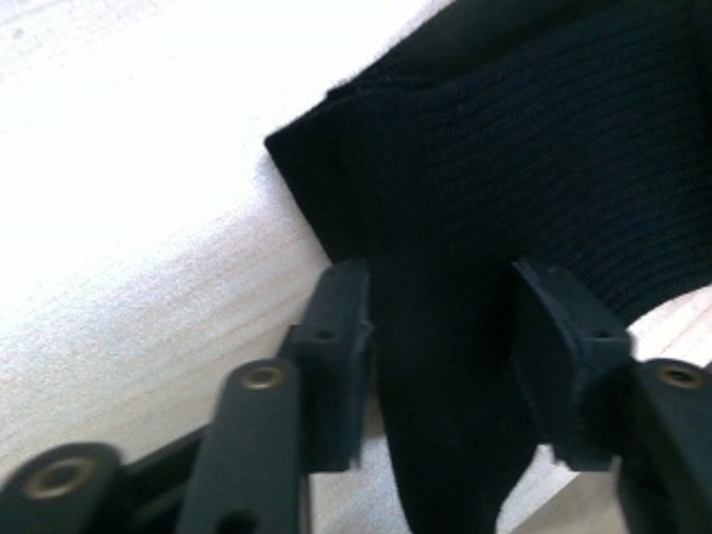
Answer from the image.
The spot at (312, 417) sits 72 millimetres from the camera.
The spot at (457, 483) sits 91 millimetres from the camera.
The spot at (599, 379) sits 70 millimetres from the camera.
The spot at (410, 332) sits 91 millimetres from the camera.
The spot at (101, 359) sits 107 millimetres from the camera.
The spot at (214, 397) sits 112 millimetres from the camera.
